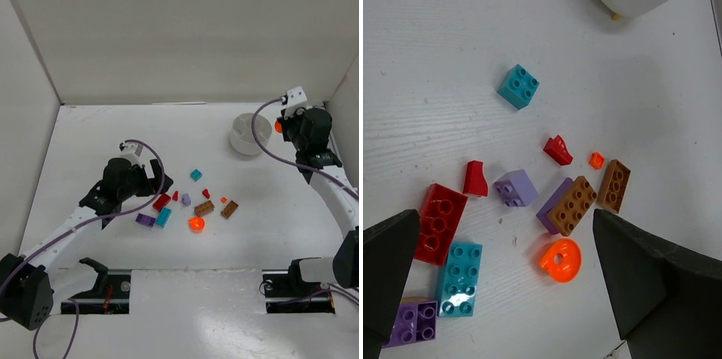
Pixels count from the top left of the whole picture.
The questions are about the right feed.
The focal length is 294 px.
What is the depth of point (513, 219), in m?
0.309
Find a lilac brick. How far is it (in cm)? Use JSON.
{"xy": [516, 187], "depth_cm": 27.7}
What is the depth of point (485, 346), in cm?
28.3
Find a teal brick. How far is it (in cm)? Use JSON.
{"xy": [459, 277], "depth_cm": 25.5}
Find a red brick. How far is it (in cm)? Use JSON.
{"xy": [439, 223], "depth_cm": 25.2}
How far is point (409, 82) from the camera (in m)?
0.263
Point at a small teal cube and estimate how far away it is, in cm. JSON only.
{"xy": [519, 85], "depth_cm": 29.7}
